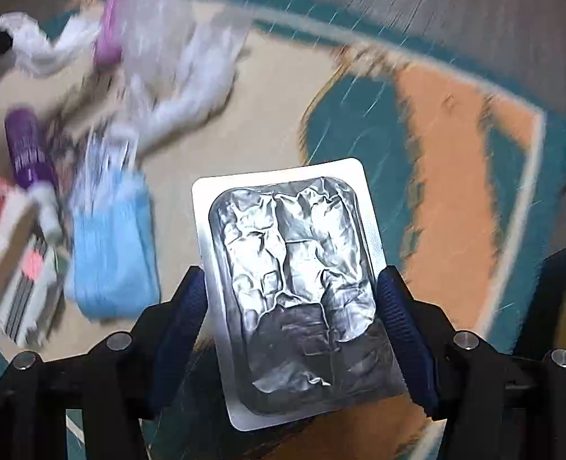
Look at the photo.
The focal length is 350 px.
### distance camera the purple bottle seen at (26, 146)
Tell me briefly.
Depth: 19.7 centimetres.

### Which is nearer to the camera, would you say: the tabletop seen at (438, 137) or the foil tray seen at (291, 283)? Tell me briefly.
Should be the foil tray.

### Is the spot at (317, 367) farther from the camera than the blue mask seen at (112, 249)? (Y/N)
N.

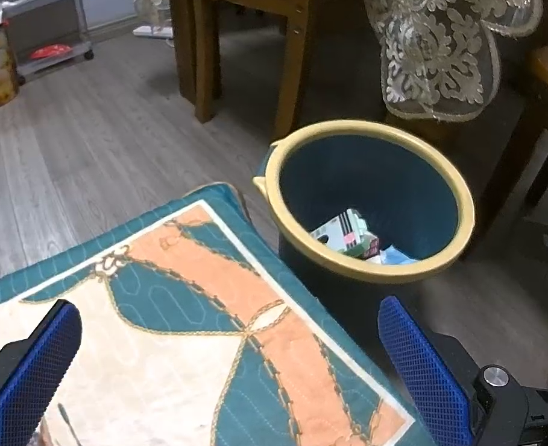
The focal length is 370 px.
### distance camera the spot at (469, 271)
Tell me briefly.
Depth: 67.2 centimetres.

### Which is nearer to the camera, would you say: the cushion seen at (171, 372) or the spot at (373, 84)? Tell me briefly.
Should be the cushion seen at (171, 372).

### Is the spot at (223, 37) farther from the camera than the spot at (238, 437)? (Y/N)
Y.

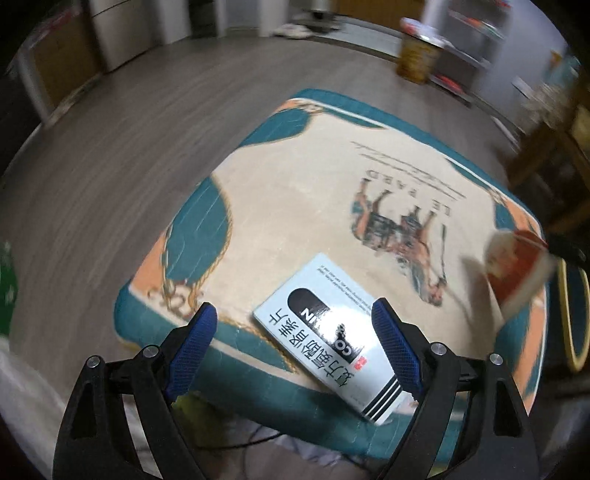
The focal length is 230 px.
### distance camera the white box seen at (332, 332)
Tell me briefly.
Depth: 14.5 centimetres.

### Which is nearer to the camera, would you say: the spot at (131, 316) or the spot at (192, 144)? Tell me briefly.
Should be the spot at (131, 316).

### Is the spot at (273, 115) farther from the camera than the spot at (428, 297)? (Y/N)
Y.

